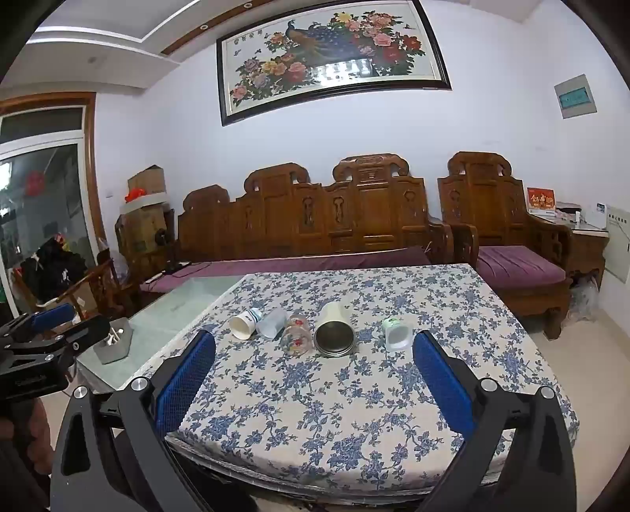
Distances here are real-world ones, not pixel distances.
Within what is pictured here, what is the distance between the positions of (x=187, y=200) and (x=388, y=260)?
1.82 meters

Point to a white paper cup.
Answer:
[244,324]

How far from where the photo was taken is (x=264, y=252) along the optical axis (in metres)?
1.83

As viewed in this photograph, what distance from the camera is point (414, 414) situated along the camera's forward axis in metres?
0.32

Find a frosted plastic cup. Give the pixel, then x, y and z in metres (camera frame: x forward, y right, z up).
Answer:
[271, 323], at (0.601, -0.109, -0.147)

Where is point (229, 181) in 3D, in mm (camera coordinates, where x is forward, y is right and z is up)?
(1866, -703, 704)

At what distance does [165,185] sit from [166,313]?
184.8 cm

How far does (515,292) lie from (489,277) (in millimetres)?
165

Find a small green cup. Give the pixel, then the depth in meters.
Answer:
(397, 333), 0.493 meters

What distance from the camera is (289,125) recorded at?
159.6cm

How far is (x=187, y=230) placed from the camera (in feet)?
6.66

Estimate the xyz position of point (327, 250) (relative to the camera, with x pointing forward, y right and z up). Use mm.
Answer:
(1682, 98, 107)

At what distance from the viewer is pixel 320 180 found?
1674mm

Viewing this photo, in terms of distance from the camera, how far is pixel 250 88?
5.060 feet

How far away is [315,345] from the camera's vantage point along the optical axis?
0.51 meters

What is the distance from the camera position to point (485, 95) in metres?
1.10

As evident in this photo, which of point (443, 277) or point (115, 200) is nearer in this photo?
point (443, 277)

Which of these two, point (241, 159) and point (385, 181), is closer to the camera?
point (385, 181)

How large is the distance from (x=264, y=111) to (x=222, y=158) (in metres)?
0.54

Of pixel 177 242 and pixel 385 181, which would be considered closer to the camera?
pixel 385 181
